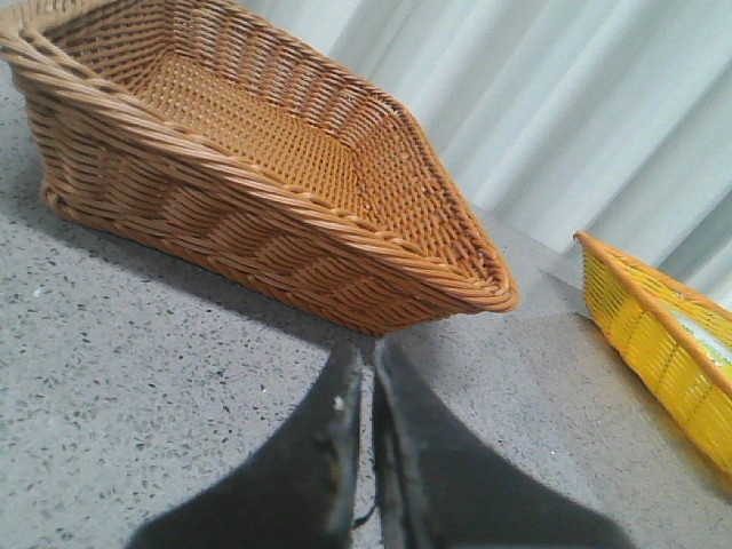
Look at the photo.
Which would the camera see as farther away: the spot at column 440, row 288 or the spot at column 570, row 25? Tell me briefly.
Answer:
The spot at column 570, row 25.
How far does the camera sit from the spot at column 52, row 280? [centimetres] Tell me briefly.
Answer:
The spot at column 52, row 280 sits about 20.2 centimetres away.
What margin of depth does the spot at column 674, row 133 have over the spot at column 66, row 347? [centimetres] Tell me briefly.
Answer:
I'd say 53.7 centimetres.
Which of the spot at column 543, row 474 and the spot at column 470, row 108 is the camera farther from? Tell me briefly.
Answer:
It's the spot at column 470, row 108.
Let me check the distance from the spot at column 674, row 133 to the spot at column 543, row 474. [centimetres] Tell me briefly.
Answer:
Approximately 58.9 centimetres.
